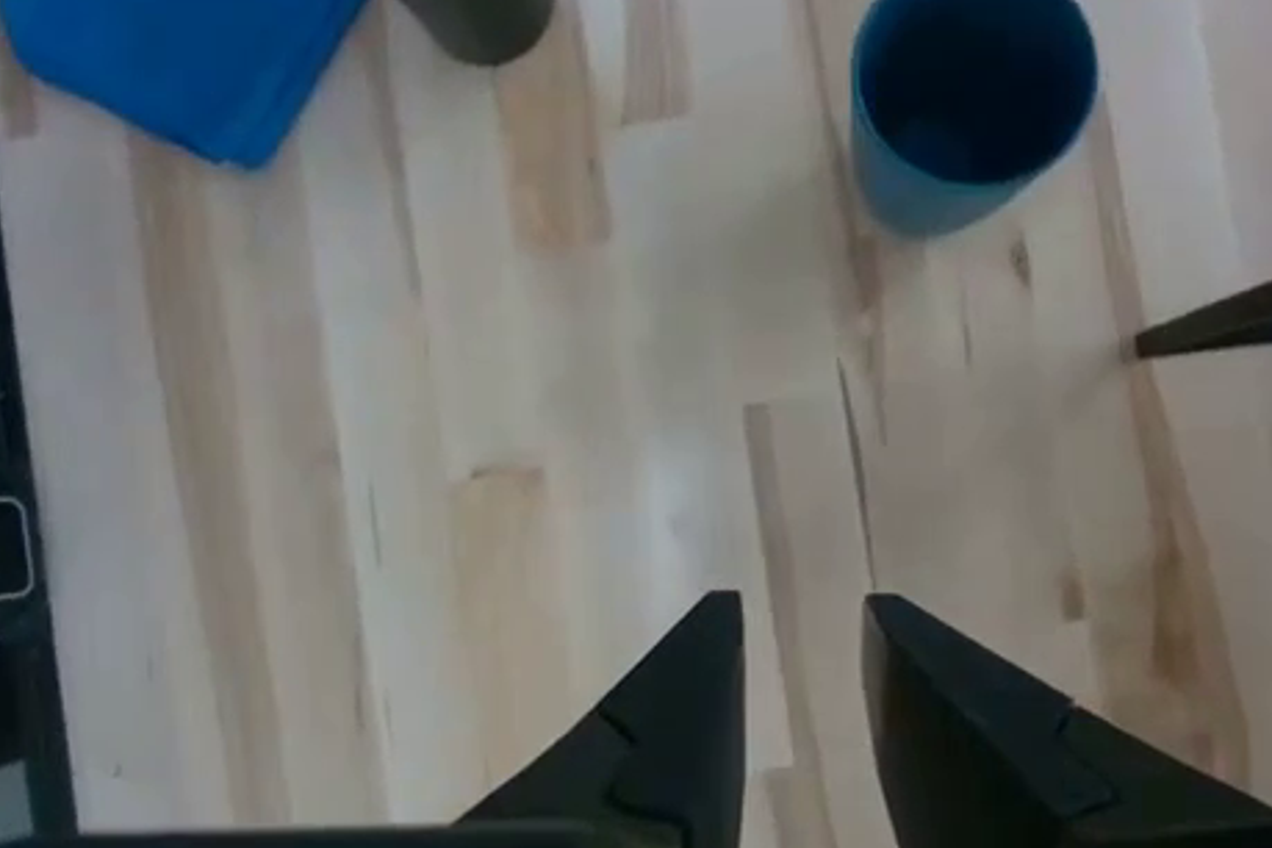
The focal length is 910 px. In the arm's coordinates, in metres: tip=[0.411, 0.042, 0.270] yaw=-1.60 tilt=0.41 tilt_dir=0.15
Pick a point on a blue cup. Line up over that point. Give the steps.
Blue cup: pixel (974, 48)
Going straight down, the gripper lands at: (812, 552)
Offset right in the picture: about 0.059 m
Offset up in the picture: about 0.188 m
Picture right, in the arm's axes = (cos(yaw), sin(yaw)) = (cos(-1.60), sin(-1.60)) = (-0.029, -1.000)
Picture up, in the arm's axes = (-sin(yaw), cos(yaw)) = (1.000, -0.029)
Move = offset right * picture right + offset up * picture up = 0.059 * (-0.029, -1.000) + 0.188 * (1.000, -0.029) = (0.186, -0.064) m
Target = tip + move = (0.411, 0.042) + (0.186, -0.064) = (0.597, -0.022) m
Length of the move = sqrt(0.186^2 + (-0.064)^2) = 0.197 m
Lined up before the move (within 0.02 m)? 0.197 >= 0.02, so no
